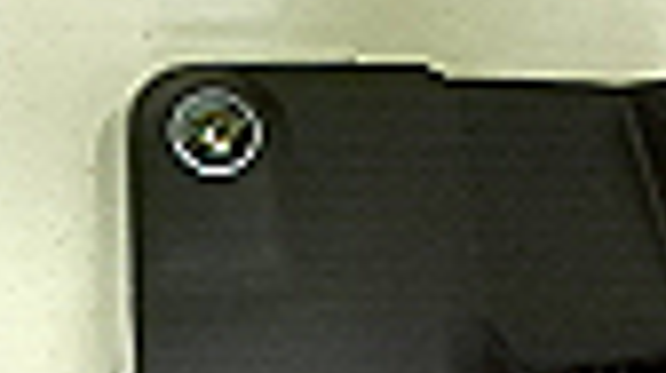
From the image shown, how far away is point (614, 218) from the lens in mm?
552

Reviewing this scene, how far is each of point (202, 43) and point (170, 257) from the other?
1.261ft

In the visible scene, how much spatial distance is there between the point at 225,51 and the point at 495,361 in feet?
1.56

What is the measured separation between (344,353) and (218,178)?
135mm

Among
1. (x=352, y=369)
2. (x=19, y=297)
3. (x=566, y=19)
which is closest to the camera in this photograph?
(x=352, y=369)

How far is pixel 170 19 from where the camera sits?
0.78 meters

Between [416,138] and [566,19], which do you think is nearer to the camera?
[416,138]

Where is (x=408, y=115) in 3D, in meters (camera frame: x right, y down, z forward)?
(0.053, -0.050, 0.501)

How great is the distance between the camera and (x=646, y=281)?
0.54 metres

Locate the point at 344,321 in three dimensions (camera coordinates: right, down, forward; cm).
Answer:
(0.8, 8.5, 45.3)

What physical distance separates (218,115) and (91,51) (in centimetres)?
34.4

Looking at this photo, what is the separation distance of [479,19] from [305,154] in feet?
1.54

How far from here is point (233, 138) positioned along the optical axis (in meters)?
0.47

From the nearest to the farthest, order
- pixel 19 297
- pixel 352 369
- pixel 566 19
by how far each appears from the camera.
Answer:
pixel 352 369
pixel 19 297
pixel 566 19

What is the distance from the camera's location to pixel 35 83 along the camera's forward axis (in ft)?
2.45

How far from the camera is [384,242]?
0.47 metres

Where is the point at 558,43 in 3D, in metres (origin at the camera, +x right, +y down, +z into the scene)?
(0.285, -0.181, 0.887)

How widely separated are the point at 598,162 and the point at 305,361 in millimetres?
296

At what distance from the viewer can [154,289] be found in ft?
1.47

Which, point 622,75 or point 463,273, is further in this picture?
point 622,75

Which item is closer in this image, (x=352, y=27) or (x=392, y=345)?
(x=392, y=345)

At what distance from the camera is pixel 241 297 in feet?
1.49

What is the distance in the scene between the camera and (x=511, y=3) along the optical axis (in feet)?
2.90
